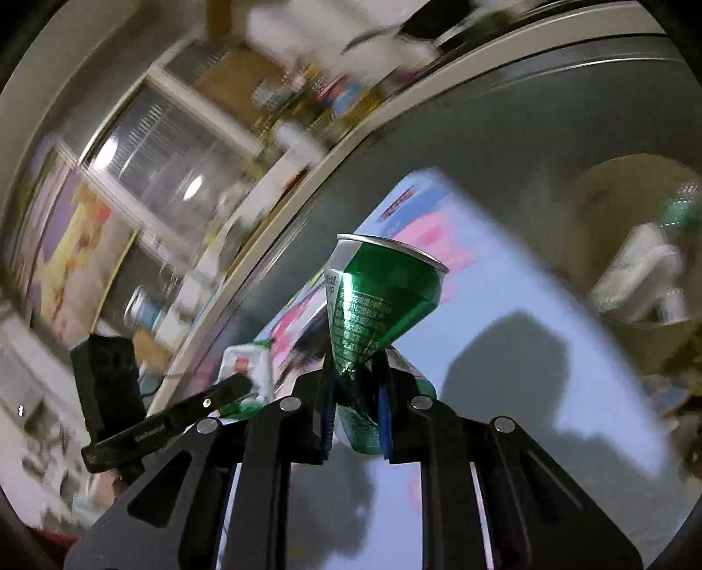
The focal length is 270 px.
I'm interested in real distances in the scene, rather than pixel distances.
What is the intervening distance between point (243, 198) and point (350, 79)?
781mm

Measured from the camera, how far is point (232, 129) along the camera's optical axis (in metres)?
1.179

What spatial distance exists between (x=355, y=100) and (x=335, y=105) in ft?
0.283

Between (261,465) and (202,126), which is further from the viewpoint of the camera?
(202,126)

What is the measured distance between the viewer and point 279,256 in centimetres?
84.3

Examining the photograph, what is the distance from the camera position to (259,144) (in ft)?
4.100

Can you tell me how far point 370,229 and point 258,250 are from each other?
0.475m

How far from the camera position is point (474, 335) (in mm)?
201

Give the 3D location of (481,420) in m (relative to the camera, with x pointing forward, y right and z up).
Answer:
(0.156, 0.089, -0.093)

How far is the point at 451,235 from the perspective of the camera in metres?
0.291

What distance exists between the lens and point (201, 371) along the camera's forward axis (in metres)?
0.836

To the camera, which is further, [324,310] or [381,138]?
[381,138]

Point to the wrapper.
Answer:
(248, 368)

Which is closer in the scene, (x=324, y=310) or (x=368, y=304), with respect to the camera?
(x=368, y=304)

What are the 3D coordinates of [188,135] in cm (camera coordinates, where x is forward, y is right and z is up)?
(122.3, -100.0, 91.4)

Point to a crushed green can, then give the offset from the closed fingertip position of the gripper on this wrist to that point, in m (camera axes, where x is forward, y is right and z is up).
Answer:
(377, 298), offset (-0.037, 0.007, 0.032)

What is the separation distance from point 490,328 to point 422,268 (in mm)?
135

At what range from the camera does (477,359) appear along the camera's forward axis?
0.613ft

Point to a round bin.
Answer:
(636, 259)

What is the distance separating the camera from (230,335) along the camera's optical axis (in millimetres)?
843
